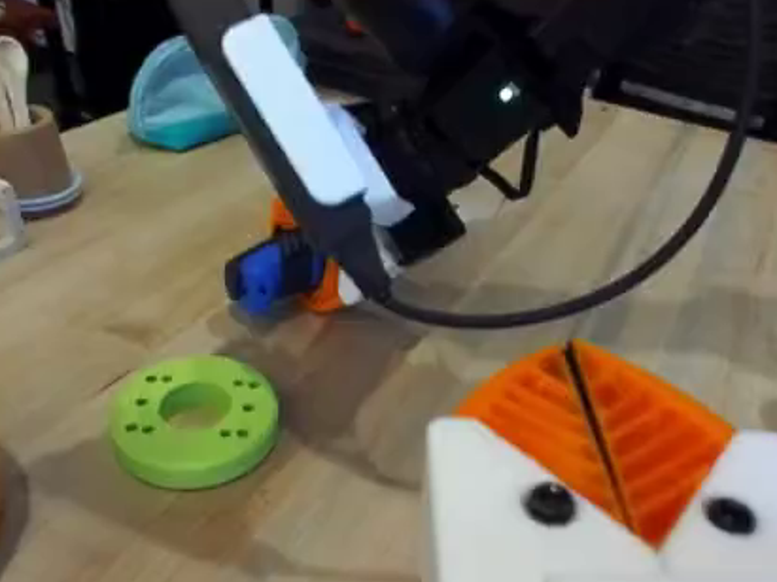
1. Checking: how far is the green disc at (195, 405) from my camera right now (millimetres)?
It's roughly 394mm from the lens.
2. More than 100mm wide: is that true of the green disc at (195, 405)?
no
